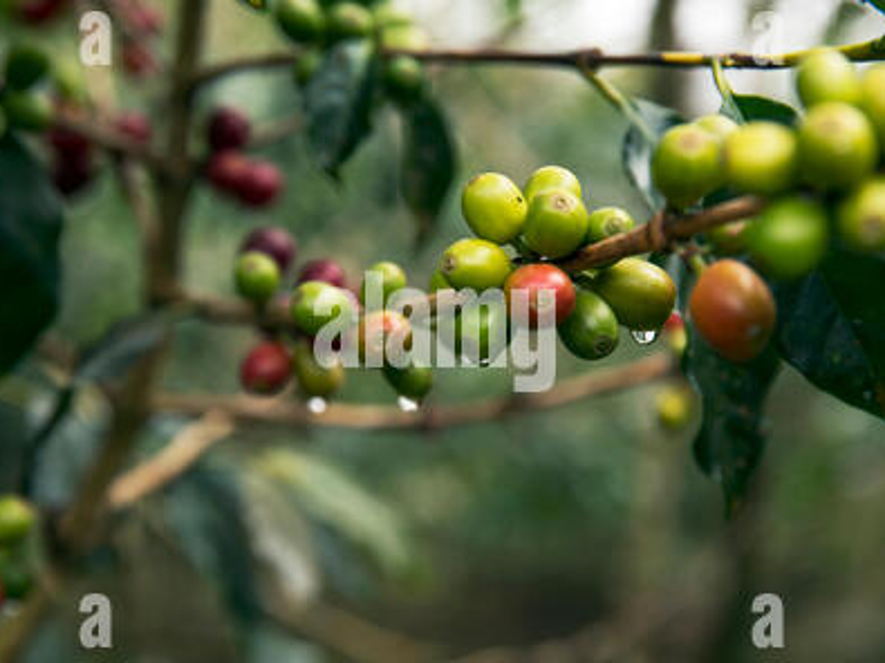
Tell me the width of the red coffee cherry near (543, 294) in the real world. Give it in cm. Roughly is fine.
That'd be about 1 centimeter.

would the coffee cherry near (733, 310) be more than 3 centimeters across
No

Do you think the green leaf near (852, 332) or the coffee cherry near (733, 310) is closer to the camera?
It's the coffee cherry.

